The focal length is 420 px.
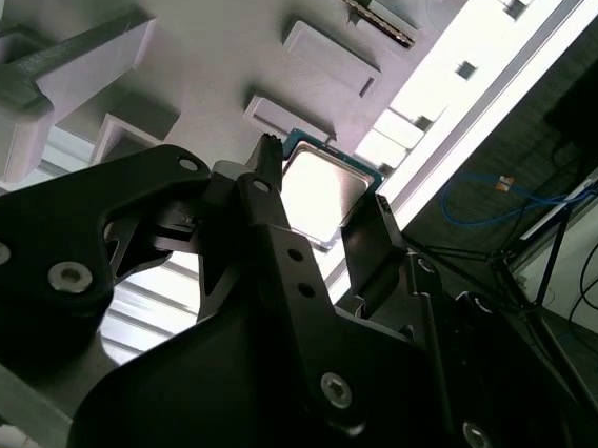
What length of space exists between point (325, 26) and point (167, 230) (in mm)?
171

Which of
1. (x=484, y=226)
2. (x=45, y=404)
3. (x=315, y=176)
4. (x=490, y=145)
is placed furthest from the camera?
(x=484, y=226)

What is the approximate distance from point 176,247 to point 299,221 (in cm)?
5.7

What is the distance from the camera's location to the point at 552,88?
3.587 feet

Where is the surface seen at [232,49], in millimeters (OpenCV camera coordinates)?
(-39, -101, 237)

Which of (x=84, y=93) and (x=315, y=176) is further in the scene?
(x=84, y=93)

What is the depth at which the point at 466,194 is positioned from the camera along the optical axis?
4.222 feet

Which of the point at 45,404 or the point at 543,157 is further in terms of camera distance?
the point at 543,157

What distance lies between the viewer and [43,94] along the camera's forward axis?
0.13 metres

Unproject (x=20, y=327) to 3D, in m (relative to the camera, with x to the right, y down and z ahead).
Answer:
(-0.041, 0.015, 0.060)

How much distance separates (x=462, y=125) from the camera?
0.890 ft

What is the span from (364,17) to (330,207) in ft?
0.37

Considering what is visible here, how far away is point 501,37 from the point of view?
0.787ft

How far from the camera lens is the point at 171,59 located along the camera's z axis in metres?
0.24

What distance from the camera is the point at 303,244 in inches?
3.68

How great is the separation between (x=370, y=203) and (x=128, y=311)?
296 mm

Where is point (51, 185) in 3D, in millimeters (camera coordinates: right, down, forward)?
(-49, -8, 80)

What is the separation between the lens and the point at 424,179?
0.966 ft

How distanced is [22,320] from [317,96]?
0.22 m

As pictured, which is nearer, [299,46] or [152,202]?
[152,202]

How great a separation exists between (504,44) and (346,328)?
0.756 feet

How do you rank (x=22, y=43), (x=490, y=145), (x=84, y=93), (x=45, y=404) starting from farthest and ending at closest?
(x=490, y=145)
(x=22, y=43)
(x=84, y=93)
(x=45, y=404)

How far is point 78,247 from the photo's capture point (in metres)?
0.07
